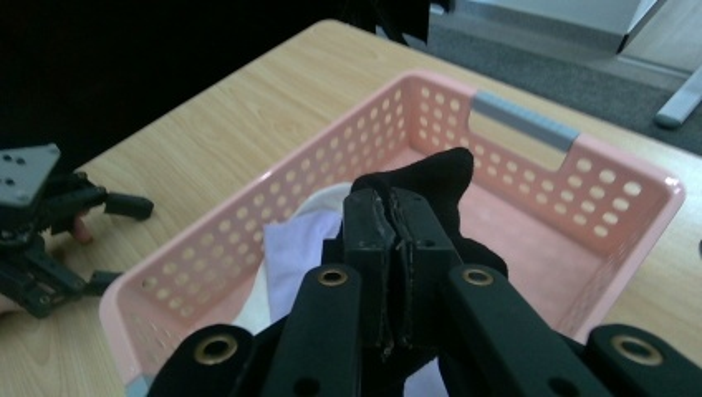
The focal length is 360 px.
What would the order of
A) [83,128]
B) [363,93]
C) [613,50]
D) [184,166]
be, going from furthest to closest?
[613,50] → [83,128] → [363,93] → [184,166]

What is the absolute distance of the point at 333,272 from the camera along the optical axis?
0.07m

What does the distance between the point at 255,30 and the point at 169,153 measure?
0.98 metres

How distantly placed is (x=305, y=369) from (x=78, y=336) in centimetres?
33.9

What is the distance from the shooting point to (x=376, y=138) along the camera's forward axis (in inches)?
12.64

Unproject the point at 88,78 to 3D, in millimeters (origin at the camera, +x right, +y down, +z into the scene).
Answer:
(-716, -327, 976)

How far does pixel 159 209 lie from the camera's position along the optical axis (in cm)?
37.1

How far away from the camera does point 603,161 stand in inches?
8.91

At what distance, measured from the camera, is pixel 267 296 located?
272mm

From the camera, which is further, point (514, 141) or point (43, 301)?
point (514, 141)

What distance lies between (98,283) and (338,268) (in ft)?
0.95

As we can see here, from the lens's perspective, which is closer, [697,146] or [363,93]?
[363,93]

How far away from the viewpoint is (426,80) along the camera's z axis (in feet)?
0.99

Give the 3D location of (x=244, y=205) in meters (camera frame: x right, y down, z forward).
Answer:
(-0.076, 0.006, 0.256)

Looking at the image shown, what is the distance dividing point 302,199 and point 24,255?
20.7 cm

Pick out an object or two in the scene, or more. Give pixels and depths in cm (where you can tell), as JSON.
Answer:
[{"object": "pink perforated basket", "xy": [532, 174], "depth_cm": 27.4}, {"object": "black sock", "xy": [442, 176]}]

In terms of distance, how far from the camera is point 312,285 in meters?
0.07

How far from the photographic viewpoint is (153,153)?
42.6 cm
